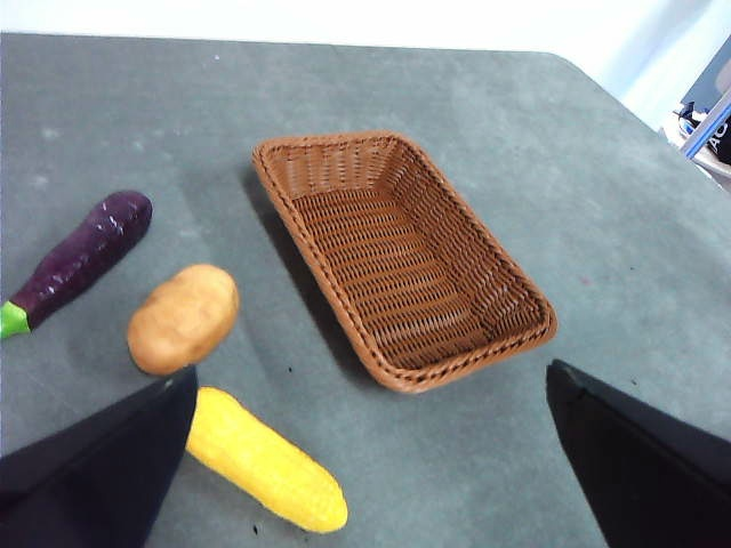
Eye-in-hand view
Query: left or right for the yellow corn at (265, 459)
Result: Easy: left.
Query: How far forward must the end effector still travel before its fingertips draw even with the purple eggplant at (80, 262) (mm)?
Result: Approximately 265 mm.
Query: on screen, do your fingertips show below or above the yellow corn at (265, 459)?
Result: In the shot, the fingertips are above the yellow corn at (265, 459).
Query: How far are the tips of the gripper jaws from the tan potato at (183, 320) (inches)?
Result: My estimate: 10.5 in.
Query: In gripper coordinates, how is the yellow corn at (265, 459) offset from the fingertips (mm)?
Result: It's 69 mm left, 154 mm down and 154 mm forward.
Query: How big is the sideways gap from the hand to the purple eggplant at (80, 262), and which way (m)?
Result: My estimate is 0.226 m left.
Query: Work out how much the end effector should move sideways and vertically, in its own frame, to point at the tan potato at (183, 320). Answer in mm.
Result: Aligning the claw with the tan potato at (183, 320) in the tool frame takes 133 mm left and 85 mm down.
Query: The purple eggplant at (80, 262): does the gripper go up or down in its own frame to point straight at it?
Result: It's down.
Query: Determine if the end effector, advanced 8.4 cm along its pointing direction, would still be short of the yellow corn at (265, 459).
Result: Yes.
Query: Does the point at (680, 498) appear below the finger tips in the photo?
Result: Yes.
